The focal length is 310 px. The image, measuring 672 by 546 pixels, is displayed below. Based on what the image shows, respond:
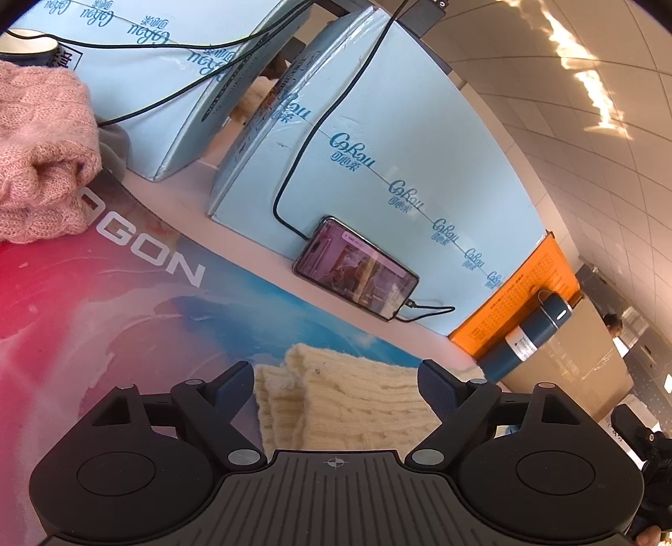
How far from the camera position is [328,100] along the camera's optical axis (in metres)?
0.26

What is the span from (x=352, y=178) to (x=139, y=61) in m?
0.27

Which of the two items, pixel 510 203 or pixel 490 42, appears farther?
pixel 490 42

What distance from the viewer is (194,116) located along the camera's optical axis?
0.816ft

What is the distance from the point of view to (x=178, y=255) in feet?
0.74

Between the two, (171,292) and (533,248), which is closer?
(171,292)

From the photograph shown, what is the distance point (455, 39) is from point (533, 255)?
345.0 cm

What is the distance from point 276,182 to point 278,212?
0.04 metres

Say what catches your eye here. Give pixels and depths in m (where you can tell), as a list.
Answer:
- cup [30, 45]
- folded pink knitted garment [42, 151]
- phone [357, 269]: 0.374 m
- printed desk mat [125, 303]: 0.159 m
- cream knitted garment [348, 403]

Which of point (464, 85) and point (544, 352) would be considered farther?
point (464, 85)

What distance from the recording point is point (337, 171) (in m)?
0.31

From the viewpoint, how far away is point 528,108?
2.65 m

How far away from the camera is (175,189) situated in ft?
0.99

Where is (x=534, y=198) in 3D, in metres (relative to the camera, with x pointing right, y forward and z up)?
(3.161, 4.173, 1.475)

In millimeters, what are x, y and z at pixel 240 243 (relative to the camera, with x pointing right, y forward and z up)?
(-101, 316, 49)

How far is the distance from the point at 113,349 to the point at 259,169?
21.9cm

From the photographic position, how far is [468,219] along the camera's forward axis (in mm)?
398

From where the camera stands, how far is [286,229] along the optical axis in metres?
0.34
